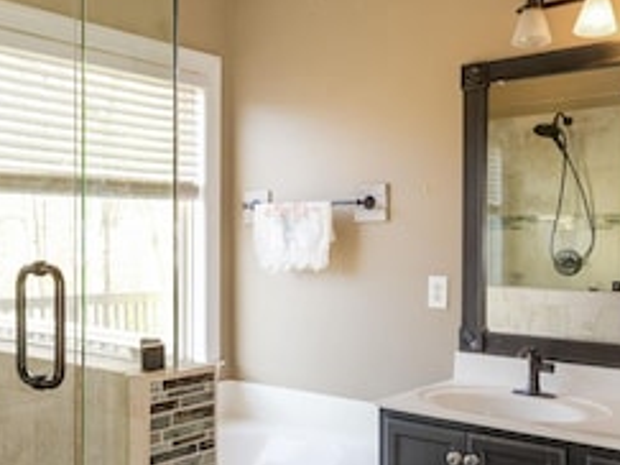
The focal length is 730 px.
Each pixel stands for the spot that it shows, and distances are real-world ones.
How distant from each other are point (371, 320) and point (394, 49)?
43.3 inches

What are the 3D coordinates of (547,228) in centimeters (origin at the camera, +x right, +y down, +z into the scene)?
(82, -1, 266)

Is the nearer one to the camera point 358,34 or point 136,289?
point 136,289

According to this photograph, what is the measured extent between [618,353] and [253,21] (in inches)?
82.9

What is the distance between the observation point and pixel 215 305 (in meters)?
3.43

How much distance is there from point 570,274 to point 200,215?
5.36ft

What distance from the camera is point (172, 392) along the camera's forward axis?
1.54m

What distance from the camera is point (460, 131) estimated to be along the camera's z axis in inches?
111

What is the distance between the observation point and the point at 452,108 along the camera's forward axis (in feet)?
9.34

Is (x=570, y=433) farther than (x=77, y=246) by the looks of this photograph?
Yes

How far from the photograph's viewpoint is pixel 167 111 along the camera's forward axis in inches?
71.2

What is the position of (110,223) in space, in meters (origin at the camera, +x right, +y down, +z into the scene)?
(-0.47, -0.02, 1.68)

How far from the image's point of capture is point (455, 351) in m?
2.81

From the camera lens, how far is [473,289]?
9.07 ft

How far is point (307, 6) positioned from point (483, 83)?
933 mm

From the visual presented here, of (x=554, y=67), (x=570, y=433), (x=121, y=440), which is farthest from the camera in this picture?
(x=554, y=67)

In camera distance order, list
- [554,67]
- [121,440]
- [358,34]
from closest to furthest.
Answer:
[121,440], [554,67], [358,34]

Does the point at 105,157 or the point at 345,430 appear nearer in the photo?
the point at 105,157

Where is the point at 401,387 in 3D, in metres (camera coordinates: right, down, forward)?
(0.35, 0.62, 2.95)

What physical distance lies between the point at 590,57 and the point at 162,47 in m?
1.52

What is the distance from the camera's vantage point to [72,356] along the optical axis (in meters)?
1.62

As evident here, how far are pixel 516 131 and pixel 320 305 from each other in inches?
42.8

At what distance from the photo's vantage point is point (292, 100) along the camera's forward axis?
10.9 feet
